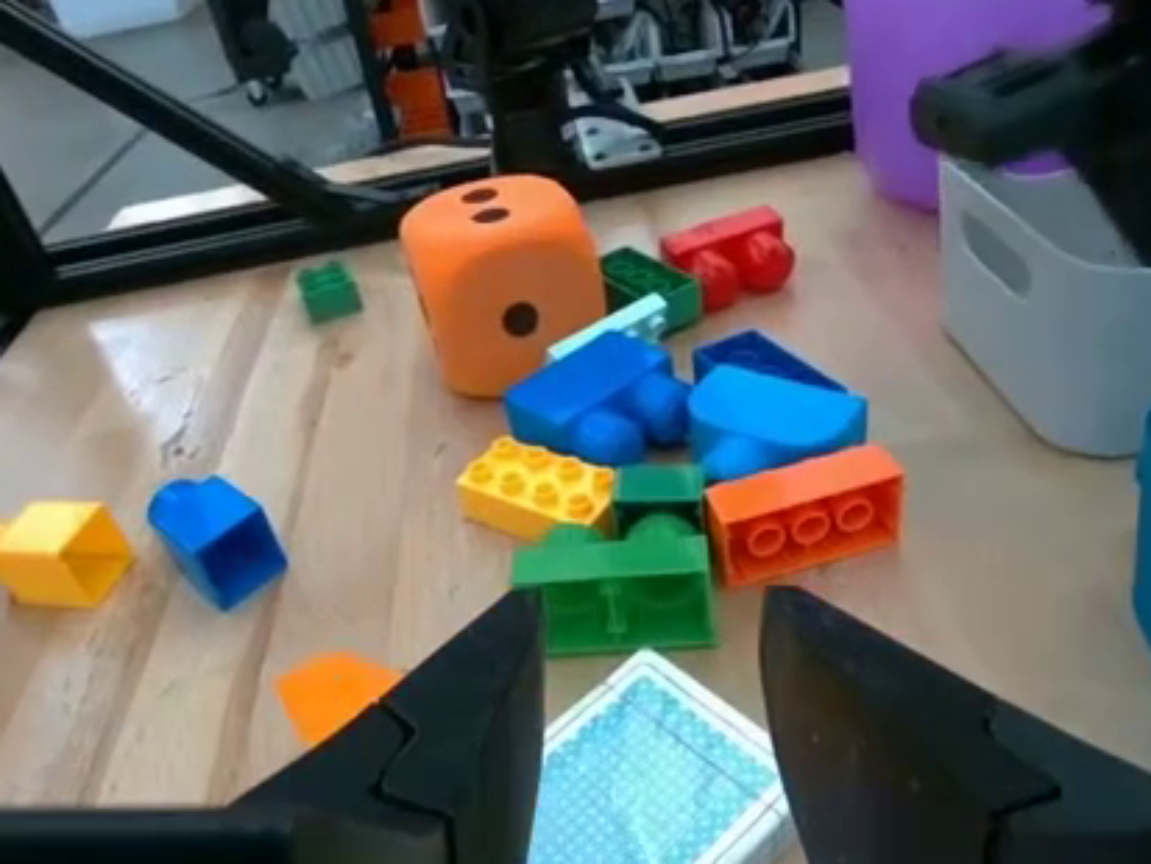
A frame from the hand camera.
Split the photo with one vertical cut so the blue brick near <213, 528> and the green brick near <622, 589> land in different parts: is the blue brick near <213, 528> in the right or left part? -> left
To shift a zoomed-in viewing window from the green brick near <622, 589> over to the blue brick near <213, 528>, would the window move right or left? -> left
